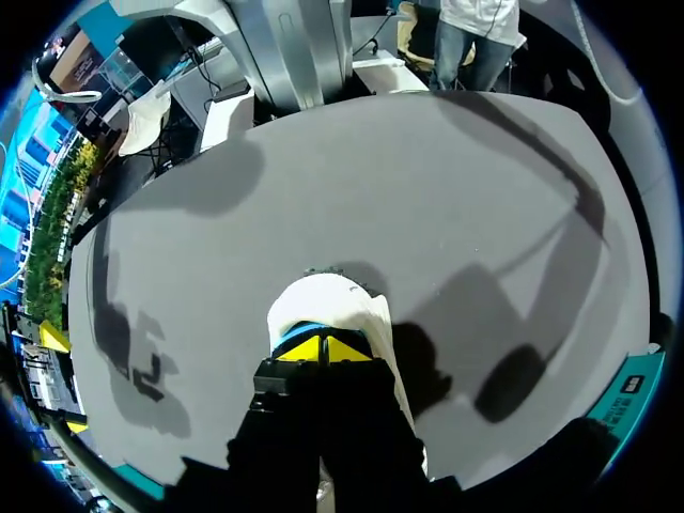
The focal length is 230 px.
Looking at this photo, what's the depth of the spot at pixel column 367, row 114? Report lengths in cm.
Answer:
Close to 28.1 cm.
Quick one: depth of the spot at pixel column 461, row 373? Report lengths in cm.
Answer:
Somewhere near 17.8 cm.
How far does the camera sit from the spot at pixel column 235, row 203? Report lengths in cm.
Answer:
The depth is 26.7 cm.
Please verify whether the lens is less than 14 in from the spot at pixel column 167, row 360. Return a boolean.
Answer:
True
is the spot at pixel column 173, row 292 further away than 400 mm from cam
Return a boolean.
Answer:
False
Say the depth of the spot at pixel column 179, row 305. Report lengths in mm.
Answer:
The depth is 240 mm.
